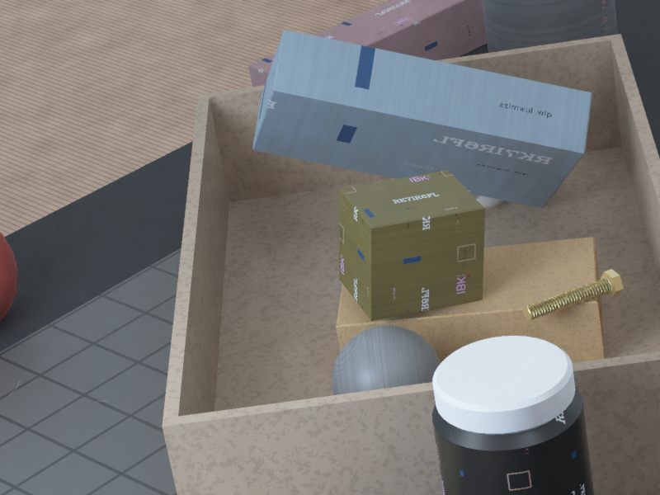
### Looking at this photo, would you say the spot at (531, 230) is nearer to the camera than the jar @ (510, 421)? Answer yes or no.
No

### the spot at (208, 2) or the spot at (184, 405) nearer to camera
The spot at (184, 405)

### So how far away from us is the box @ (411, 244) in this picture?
About 1.17 metres

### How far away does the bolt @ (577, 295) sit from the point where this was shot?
About 1.18 metres

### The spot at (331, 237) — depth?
About 1.37 metres

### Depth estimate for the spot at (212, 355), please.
About 1.24 metres

